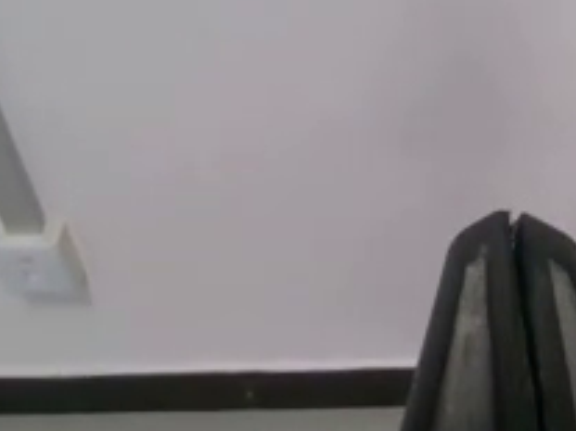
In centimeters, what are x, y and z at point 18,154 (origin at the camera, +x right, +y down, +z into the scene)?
(-25.9, -5.7, 93.6)

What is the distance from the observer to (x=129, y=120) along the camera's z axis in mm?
901

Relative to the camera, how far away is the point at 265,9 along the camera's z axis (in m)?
0.814

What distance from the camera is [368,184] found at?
932 mm

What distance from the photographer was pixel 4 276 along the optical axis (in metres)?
1.012

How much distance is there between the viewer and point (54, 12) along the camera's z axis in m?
0.834

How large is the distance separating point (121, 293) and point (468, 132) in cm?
44.1

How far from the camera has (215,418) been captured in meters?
1.170

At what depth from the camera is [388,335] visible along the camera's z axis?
42.63 inches

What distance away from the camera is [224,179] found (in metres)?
0.939

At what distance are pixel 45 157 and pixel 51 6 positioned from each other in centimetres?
16.6

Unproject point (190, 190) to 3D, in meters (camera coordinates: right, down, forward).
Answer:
(-0.098, -0.023, 0.953)

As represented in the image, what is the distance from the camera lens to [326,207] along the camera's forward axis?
95.5cm

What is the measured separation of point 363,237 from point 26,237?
347mm

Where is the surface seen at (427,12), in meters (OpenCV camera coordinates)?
(0.122, -0.178, 0.801)
